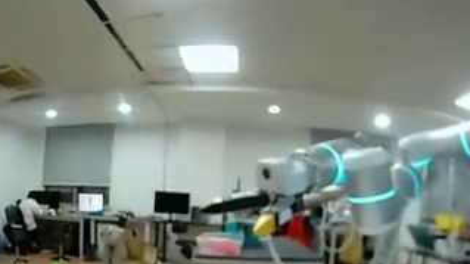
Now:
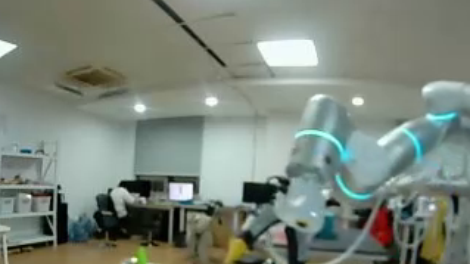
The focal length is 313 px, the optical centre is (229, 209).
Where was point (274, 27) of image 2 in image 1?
[200, 31]
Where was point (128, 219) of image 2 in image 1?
[38, 232]
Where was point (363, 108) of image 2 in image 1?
[279, 116]
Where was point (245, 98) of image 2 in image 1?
[159, 105]
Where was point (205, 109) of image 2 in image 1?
[117, 116]
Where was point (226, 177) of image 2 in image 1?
[136, 187]
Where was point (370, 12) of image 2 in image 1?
[301, 20]
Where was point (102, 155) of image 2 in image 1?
[11, 164]
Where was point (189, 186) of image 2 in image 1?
[99, 197]
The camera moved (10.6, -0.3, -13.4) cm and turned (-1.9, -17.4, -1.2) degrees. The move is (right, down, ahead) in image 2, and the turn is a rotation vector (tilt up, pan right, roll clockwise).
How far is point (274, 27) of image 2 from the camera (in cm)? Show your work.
Match in image 1: (200, 31)
Lens distortion: too large to triangulate
Depth by eye ≈ 264.3 cm
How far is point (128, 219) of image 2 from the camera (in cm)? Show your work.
Match in image 1: (38, 232)
Lens distortion: too large to triangulate
Depth by eye ≈ 524.5 cm
